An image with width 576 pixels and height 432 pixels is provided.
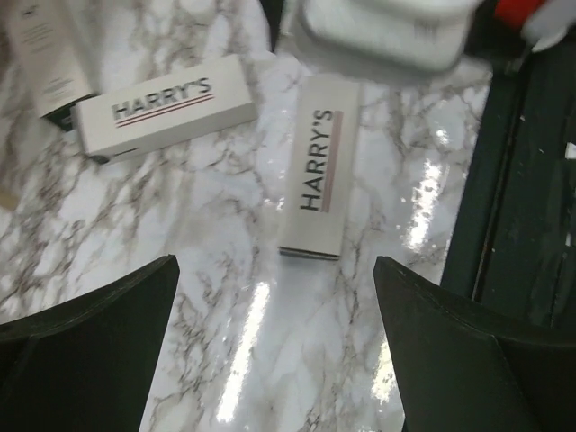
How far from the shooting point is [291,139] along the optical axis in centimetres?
35.8

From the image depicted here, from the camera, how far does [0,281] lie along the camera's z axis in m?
0.349

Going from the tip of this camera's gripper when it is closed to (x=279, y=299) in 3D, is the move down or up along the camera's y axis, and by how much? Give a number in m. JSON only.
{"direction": "down", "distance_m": 0.055}

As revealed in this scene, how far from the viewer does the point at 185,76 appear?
0.342 metres

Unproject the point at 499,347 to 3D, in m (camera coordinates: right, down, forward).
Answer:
(0.037, 0.023, 0.062)

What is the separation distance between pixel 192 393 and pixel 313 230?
0.184 m

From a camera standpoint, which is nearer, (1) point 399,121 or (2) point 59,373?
(2) point 59,373

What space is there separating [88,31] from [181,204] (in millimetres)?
241

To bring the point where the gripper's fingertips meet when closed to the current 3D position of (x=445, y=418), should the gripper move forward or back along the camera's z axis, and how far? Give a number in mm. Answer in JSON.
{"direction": "back", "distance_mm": 64}

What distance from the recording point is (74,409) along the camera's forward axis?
80 millimetres

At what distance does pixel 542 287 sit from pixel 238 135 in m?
0.321

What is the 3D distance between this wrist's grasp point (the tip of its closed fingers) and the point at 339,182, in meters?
0.178

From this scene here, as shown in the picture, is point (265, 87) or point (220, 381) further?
point (265, 87)

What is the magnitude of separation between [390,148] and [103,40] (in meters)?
0.341

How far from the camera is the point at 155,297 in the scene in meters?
0.126

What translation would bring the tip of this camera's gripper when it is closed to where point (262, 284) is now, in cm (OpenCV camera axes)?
(-2.0, 4.2, 18.3)

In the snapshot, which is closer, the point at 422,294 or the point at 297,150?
the point at 422,294

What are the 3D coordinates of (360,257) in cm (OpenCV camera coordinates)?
(6.6, 3.5, 33.1)

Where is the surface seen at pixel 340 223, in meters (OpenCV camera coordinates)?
(0.043, 0.003, 0.305)

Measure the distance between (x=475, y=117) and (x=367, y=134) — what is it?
0.359 feet

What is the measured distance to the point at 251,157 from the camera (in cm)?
35.7

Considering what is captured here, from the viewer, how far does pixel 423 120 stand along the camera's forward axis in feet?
1.159

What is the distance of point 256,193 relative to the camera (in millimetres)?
350

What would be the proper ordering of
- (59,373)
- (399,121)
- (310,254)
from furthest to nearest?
(399,121), (310,254), (59,373)

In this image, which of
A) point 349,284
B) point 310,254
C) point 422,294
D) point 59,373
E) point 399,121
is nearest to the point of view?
point 59,373

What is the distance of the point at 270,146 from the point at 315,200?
8.7cm

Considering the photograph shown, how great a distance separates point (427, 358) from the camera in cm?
9.6
